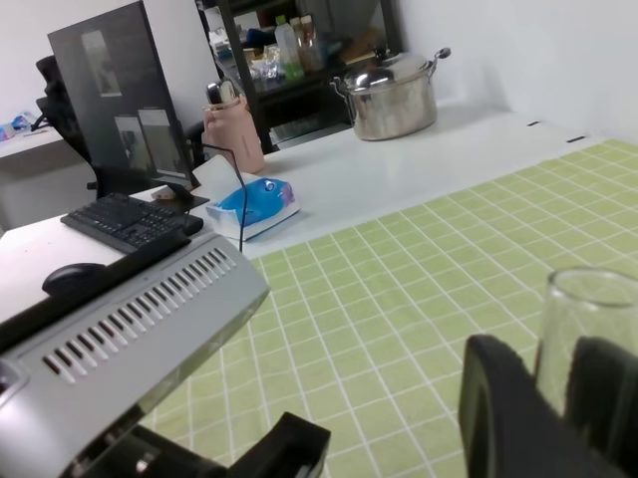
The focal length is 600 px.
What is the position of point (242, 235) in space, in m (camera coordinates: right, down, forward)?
(-0.113, -0.035, 1.031)

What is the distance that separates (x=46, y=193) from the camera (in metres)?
3.127

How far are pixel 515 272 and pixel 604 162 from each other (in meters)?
0.333

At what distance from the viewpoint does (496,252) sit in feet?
2.513

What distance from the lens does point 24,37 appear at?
112.94 inches

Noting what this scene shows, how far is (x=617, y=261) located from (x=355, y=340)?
11.99 inches

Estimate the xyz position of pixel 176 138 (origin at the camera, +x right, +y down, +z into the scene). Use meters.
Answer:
(-0.230, -0.205, 1.060)

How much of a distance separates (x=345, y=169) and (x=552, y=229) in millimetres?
537

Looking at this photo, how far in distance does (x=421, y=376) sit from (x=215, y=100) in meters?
0.950

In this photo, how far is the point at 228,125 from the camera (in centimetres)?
134.7

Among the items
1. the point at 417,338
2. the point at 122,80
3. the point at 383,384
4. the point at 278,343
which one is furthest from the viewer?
the point at 122,80

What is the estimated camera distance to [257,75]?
77.43 inches

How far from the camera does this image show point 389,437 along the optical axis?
526 mm

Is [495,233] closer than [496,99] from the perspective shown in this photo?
Yes

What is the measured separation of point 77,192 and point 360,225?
8.369 feet

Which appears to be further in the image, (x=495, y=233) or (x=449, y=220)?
(x=449, y=220)

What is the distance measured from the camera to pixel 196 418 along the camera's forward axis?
2.027 feet

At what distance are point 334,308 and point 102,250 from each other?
63.8cm

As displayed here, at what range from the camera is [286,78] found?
74.53 inches

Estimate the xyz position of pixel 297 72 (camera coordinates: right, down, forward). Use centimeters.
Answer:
(-3.5, -57.0, 188.2)

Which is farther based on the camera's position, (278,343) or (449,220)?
(449,220)

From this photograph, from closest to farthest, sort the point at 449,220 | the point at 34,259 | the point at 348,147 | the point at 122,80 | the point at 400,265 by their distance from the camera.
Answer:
the point at 400,265
the point at 449,220
the point at 122,80
the point at 34,259
the point at 348,147

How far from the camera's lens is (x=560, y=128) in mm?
1121
